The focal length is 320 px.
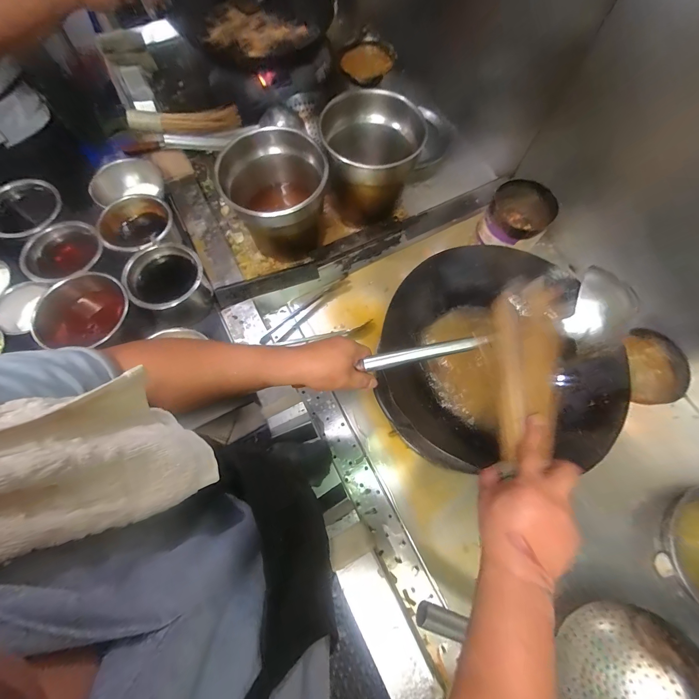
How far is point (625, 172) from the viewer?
0.70 m

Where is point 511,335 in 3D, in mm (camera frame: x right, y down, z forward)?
(217, -19, 425)

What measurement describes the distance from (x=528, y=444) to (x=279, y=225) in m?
0.59

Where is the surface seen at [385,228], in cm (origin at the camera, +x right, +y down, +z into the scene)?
(9.6, -31.9, 83.8)

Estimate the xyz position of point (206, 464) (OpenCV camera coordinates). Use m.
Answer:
(-0.108, 0.086, 0.239)

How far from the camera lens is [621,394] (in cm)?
56.6

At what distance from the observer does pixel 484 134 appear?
0.89 meters

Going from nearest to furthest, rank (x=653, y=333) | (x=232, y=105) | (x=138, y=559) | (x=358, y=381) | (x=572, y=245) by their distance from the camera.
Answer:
1. (x=138, y=559)
2. (x=358, y=381)
3. (x=653, y=333)
4. (x=572, y=245)
5. (x=232, y=105)

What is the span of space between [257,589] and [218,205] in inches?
37.83

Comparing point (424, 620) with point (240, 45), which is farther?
point (240, 45)

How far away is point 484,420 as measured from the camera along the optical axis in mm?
615

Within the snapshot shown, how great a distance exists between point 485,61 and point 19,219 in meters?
1.57

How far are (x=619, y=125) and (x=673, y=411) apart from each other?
0.65 m

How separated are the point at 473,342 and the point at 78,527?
0.45 m

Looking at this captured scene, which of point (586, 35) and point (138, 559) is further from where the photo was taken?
point (586, 35)

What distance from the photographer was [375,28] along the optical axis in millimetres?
1129

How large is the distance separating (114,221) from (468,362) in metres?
0.88

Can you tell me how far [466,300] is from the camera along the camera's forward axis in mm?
696

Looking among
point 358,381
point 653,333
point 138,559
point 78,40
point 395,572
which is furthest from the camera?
point 78,40

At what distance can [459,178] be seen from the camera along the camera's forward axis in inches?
37.56

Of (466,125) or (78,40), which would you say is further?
(78,40)

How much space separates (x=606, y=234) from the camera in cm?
75.2

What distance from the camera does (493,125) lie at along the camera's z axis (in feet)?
2.83
